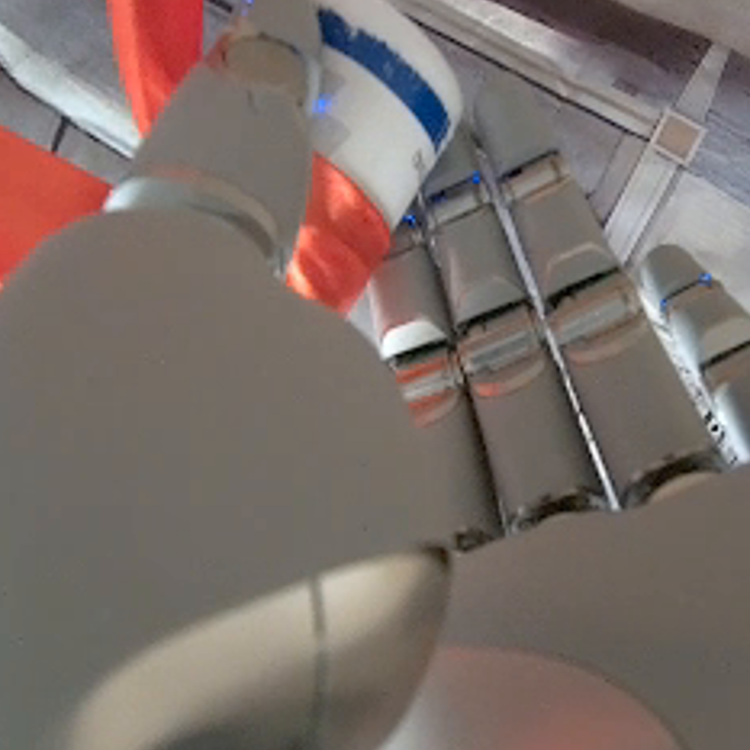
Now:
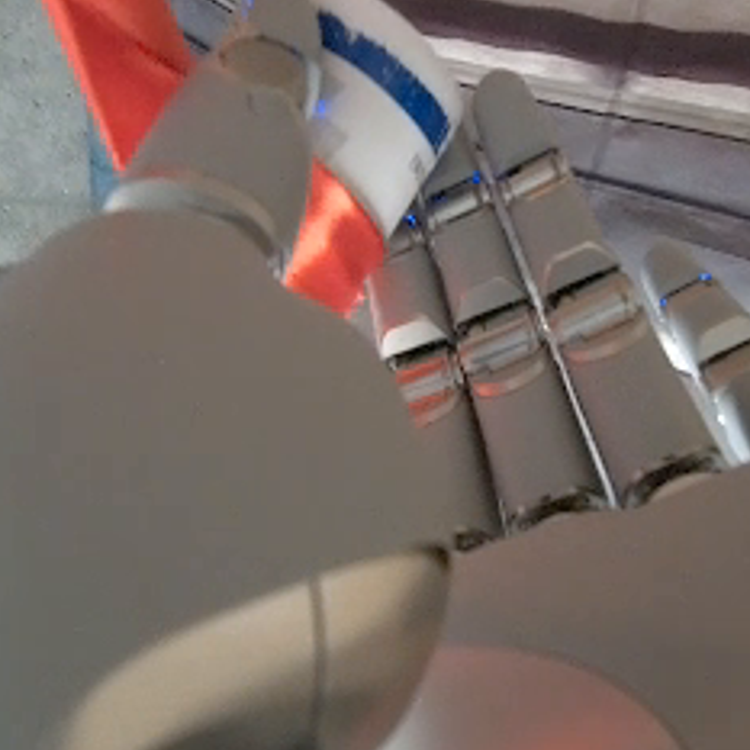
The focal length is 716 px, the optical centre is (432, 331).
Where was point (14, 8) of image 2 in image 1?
out of view
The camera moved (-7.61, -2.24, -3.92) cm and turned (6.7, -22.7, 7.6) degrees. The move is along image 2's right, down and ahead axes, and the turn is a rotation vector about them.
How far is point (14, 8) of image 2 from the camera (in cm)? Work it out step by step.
Match in image 1: out of view, so can't triangulate
Depth ≈ 81.7 cm
